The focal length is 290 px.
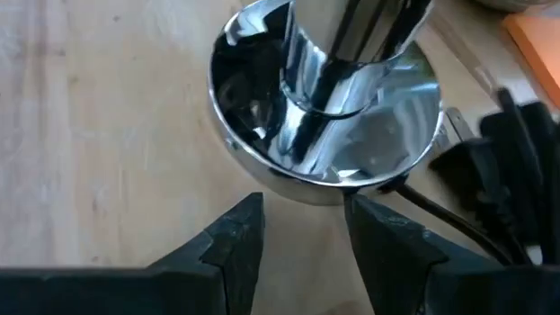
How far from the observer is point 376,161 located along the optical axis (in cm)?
10.2

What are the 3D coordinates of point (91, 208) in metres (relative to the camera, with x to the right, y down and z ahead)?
(-0.063, 0.017, 0.096)

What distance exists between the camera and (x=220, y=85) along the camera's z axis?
4.28 inches

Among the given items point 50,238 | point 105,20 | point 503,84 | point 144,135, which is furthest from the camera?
point 503,84

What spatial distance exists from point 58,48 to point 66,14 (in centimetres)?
2.0

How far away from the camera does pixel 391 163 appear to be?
10.2 centimetres

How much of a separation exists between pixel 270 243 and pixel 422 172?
7.3 cm

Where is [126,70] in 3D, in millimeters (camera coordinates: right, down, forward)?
(-65, -37, 123)

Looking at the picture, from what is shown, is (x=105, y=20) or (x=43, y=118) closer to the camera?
(x=43, y=118)

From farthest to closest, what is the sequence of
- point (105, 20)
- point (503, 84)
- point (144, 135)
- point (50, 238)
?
1. point (503, 84)
2. point (105, 20)
3. point (144, 135)
4. point (50, 238)

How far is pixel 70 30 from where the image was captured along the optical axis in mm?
128

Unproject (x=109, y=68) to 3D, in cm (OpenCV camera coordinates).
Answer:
(-7.2, -3.7, 12.2)

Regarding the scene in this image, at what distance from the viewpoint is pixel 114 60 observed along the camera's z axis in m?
0.12

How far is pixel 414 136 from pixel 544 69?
12.6 cm

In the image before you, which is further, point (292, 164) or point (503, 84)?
point (503, 84)

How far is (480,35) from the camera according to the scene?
18.0cm

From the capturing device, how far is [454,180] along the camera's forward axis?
4.94 inches

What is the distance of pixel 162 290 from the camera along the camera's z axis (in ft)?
0.11

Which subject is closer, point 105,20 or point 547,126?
point 547,126

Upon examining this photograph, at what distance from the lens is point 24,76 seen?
114 millimetres

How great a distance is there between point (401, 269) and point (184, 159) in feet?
0.27

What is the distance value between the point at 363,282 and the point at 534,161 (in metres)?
0.08
